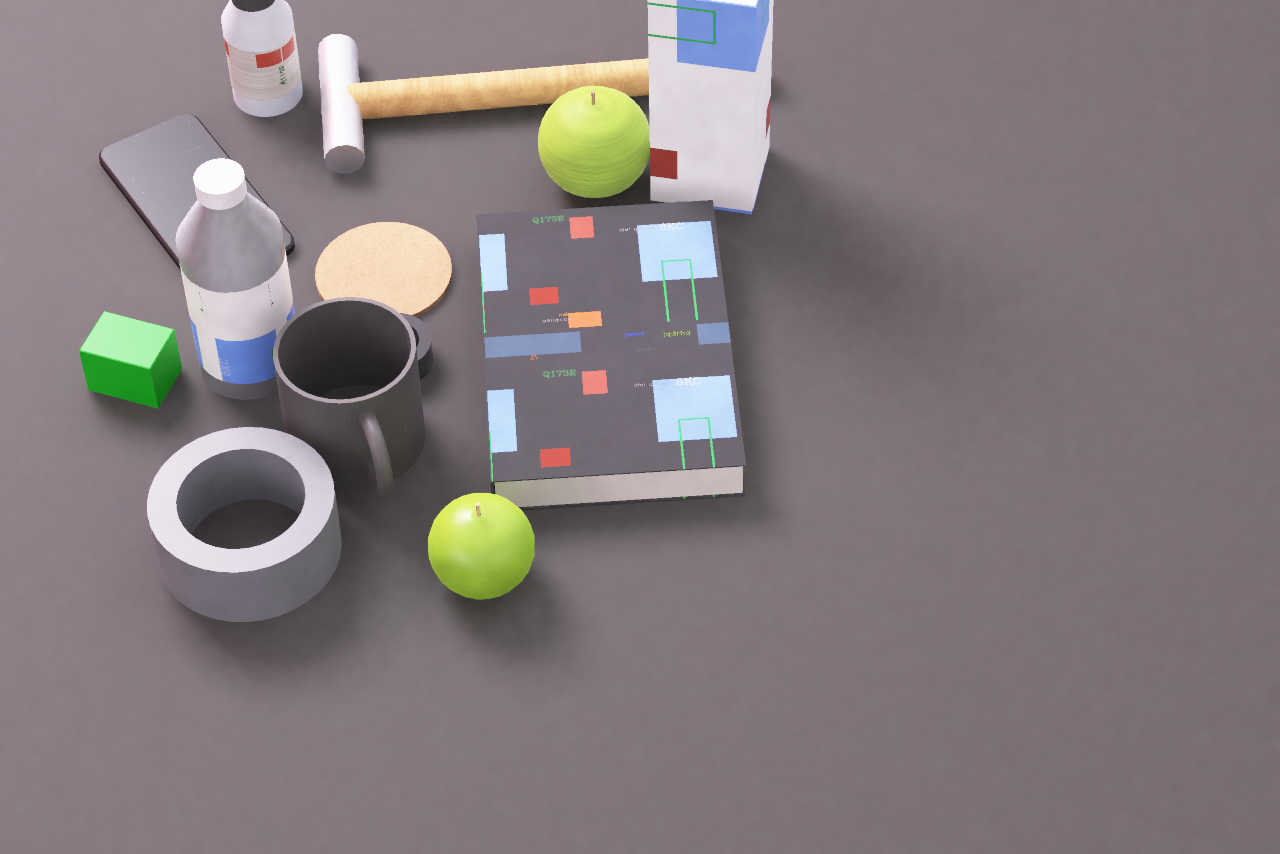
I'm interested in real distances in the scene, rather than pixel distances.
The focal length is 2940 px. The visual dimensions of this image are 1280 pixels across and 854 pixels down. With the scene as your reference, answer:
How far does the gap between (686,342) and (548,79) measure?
26.3 cm

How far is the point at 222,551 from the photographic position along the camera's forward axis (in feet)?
5.598

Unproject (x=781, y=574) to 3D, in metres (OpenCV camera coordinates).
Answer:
(0.084, 0.088, 1.750)

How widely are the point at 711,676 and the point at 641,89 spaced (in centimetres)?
48.2

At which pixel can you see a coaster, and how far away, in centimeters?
(386,267), 191.2 centimeters

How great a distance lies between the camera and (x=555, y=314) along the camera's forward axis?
1.849 metres

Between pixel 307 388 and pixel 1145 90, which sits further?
pixel 1145 90

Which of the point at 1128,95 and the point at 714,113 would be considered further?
the point at 1128,95

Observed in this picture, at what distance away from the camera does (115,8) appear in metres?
2.086

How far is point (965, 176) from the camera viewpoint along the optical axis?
6.448 ft

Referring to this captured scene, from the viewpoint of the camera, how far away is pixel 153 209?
6.377ft

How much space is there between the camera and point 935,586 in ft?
5.719

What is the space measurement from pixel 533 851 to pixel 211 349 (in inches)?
15.64

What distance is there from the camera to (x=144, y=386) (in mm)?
1828

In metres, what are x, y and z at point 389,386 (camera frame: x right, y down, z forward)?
(-0.148, -0.024, 1.742)

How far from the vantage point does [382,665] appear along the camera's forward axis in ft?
5.614

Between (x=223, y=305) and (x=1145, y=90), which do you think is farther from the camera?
(x=1145, y=90)

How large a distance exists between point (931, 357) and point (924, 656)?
9.19 inches
